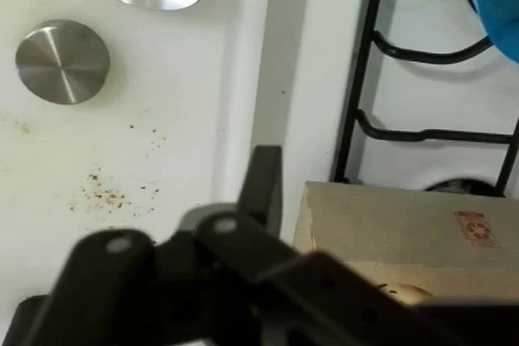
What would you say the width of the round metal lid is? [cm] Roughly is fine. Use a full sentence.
The physical width of the round metal lid comes out to 4 centimetres.
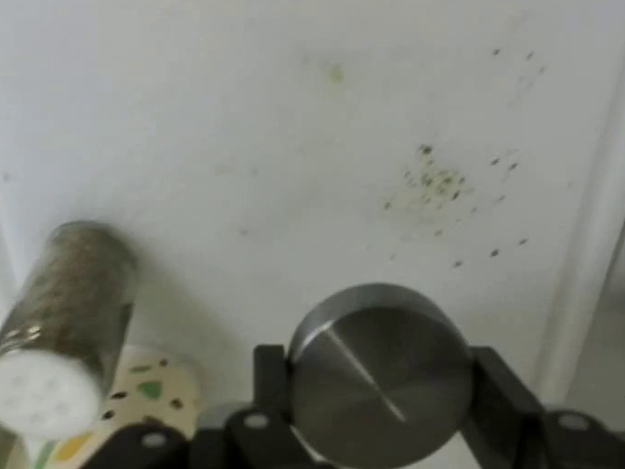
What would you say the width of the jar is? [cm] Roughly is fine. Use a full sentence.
The physical width of the jar comes out to 4 centimetres.
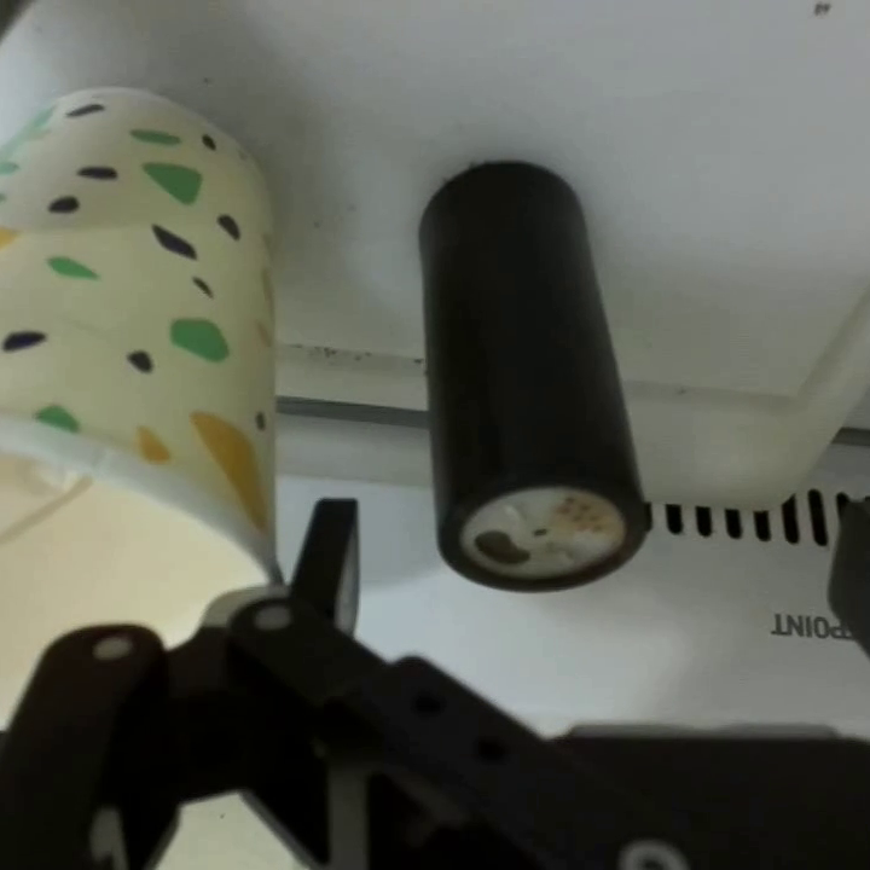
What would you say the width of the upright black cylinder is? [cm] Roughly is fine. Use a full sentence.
The physical width of the upright black cylinder comes out to 4 centimetres.
